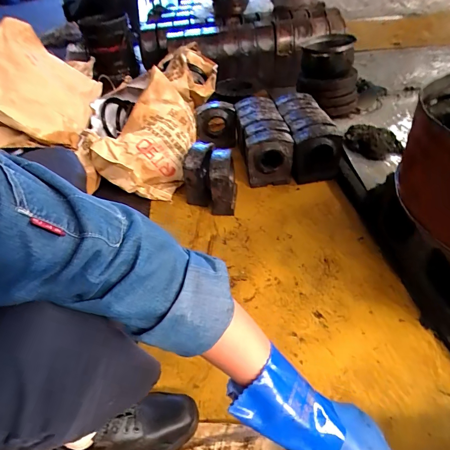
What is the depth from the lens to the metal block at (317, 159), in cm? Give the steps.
Edge pixels: (293, 156), (341, 156)
Real span across the view ≈ 16.1 cm
Span in pixels = 341 - 293 = 48 px
Focal length ≈ 320 px
Depth = focal length * real span / span in pixels = 320 * 16.1 / 48 = 107.3 cm
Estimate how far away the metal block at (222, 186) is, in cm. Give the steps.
Edge pixels: (219, 148), (225, 215)
Real span across the view ≈ 21.8 cm
Span in pixels = sqrt((225 - 219)^2 + (215 - 148)^2) = 67 px
Depth = focal length * real span / span in pixels = 320 * 21.8 / 67 = 104.1 cm
